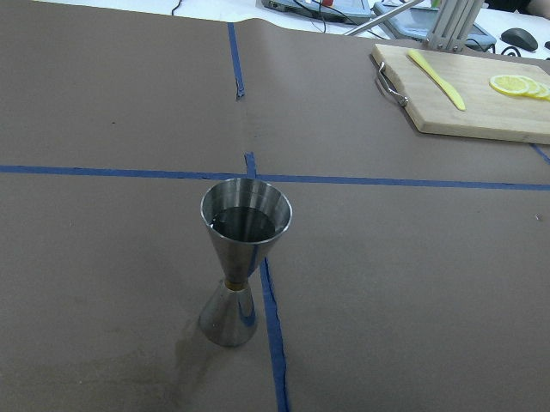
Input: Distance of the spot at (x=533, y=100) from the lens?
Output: about 0.612m
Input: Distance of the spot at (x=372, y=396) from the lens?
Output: about 0.267m
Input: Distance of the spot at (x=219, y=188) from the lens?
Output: about 0.218m
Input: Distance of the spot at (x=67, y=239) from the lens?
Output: about 0.315m
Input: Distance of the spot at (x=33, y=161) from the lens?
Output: about 0.371m
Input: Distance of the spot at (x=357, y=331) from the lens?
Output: about 0.300m
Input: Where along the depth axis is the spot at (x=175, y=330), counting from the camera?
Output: about 0.278m
